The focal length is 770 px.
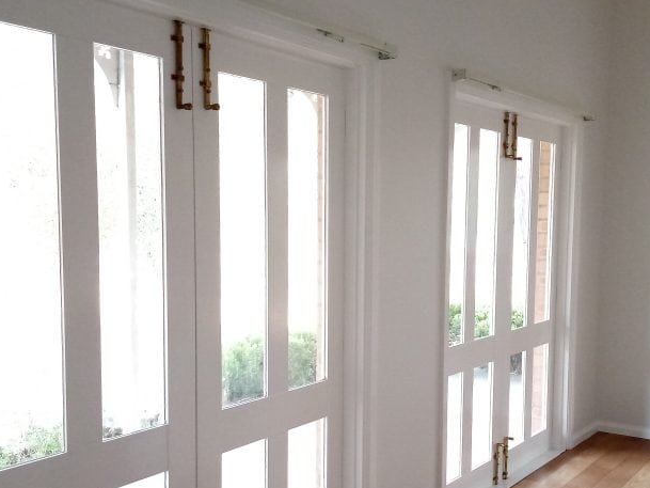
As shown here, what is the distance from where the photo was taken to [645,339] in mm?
4982

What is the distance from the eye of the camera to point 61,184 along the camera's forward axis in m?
1.93

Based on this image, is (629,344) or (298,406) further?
(629,344)

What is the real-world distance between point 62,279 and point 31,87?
18.1 inches

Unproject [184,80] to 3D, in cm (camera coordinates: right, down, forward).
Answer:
(-39, -45, 221)

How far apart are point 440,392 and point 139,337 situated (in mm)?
1640

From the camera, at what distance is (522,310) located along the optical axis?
13.9ft

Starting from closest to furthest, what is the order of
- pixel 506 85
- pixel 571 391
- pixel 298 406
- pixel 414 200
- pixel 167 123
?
pixel 167 123, pixel 298 406, pixel 414 200, pixel 506 85, pixel 571 391

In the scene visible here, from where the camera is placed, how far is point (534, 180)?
168 inches

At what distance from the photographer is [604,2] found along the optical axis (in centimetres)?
490

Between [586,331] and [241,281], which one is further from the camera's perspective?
[586,331]

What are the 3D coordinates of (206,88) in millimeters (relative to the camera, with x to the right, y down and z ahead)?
(-340, -447, 2276)

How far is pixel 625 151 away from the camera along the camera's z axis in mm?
5036

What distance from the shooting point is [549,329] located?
4.54m

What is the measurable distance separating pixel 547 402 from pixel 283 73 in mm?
2947

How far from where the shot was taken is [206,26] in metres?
2.26

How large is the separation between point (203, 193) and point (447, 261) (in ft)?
4.59

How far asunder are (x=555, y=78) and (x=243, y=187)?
99.9 inches

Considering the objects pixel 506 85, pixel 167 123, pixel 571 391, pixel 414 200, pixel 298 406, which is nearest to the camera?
pixel 167 123

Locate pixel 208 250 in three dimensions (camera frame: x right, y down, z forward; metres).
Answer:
(-0.34, 0.02, 2.31)

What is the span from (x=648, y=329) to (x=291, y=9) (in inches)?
140

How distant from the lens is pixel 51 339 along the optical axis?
1915 millimetres
